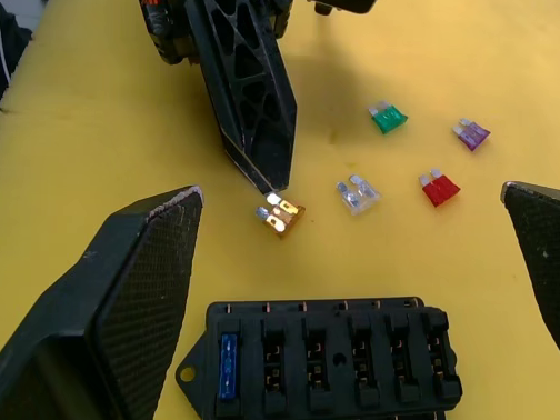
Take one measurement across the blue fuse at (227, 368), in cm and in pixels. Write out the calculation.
True span ≈ 2.0 cm
Endpoints: (227, 400), (228, 334)
Apparent span = √((228 - 227)² + (400 - 334)²) = 66 px
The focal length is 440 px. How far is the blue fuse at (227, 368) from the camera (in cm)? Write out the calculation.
Depth = focal length × true span / apparent span = 440 × 2.0 / 66 = 13.3 cm
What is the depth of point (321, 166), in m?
0.232
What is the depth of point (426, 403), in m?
0.154
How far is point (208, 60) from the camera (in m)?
0.170
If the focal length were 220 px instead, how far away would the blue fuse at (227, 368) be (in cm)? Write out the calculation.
Depth = focal length × true span / apparent span = 220 × 2.0 / 66 = 6.7 cm
